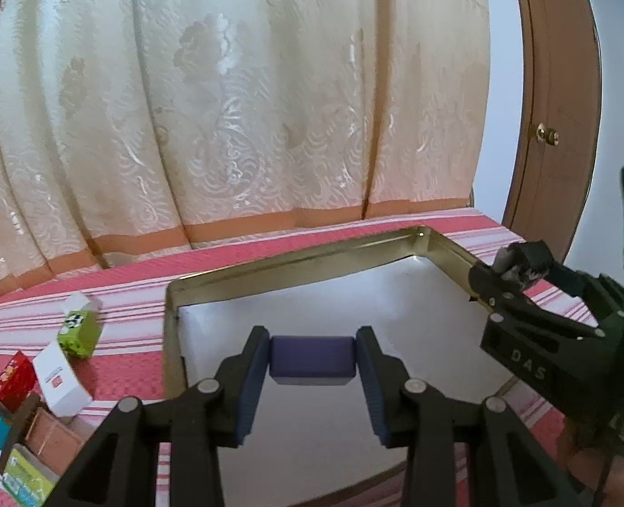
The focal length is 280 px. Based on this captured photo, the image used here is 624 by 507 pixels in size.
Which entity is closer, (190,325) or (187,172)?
(190,325)

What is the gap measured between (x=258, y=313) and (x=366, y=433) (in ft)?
0.465

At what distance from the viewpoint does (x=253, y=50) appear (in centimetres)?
24.6

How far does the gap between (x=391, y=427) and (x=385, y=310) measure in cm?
19.5

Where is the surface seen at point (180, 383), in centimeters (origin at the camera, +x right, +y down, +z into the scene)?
(-9.2, 9.0, 16.2)

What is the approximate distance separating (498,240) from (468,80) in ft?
0.886

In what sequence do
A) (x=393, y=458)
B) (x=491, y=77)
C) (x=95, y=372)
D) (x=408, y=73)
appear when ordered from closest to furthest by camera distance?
(x=393, y=458) → (x=95, y=372) → (x=408, y=73) → (x=491, y=77)

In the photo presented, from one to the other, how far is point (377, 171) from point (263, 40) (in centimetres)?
24.0

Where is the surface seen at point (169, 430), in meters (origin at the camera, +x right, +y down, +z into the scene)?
(-0.042, 0.051, 0.061)

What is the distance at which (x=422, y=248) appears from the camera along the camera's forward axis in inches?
12.33

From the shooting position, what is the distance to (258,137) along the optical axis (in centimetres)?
31.0

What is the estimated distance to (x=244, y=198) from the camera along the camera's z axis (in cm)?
35.4

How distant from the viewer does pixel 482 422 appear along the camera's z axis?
56 millimetres

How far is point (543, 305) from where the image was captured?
9.78 inches

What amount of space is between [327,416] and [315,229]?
28.6 centimetres

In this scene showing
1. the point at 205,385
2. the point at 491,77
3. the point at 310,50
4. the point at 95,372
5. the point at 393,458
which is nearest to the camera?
the point at 205,385

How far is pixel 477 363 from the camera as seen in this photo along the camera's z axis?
0.188 meters

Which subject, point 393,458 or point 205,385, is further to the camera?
point 393,458

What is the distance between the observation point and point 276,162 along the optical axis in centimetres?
33.8

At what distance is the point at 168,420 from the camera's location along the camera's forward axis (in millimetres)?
63

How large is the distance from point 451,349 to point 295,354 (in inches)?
6.39

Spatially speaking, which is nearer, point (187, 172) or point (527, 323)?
point (527, 323)

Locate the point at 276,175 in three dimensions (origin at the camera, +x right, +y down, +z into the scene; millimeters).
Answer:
(-46, -102, 349)
